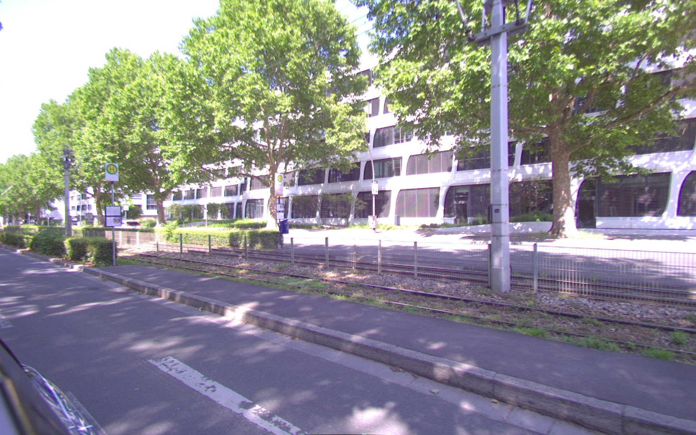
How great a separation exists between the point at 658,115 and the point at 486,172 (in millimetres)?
16124

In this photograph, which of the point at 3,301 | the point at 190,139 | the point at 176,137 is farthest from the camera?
the point at 190,139

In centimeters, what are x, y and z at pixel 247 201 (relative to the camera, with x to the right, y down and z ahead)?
(-1556, -233, 5889)

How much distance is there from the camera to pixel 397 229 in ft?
102

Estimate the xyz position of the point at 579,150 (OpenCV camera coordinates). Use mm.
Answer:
(13410, -3596, 20510)

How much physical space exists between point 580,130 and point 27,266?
84.3ft

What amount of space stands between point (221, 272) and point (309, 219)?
3895cm

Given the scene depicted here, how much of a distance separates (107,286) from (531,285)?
32.0ft

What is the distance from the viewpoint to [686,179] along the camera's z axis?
24839mm

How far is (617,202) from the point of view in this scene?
1078 inches

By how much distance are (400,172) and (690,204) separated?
23490 mm

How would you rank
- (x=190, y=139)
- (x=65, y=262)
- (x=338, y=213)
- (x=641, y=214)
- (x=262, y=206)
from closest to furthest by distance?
(x=65, y=262) → (x=641, y=214) → (x=190, y=139) → (x=338, y=213) → (x=262, y=206)

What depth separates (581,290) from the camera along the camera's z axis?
6.99 meters

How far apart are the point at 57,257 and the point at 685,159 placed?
3702 cm

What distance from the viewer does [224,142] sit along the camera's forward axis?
119 ft

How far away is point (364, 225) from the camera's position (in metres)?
34.8

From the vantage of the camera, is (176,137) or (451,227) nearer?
(451,227)

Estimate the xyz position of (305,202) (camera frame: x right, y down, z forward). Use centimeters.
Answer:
(-444, -160, 4323)

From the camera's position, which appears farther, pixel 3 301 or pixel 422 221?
pixel 422 221

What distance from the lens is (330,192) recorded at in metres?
46.2

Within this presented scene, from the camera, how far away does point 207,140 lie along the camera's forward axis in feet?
117

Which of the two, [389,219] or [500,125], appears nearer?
[500,125]

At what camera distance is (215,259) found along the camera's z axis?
45.6 ft
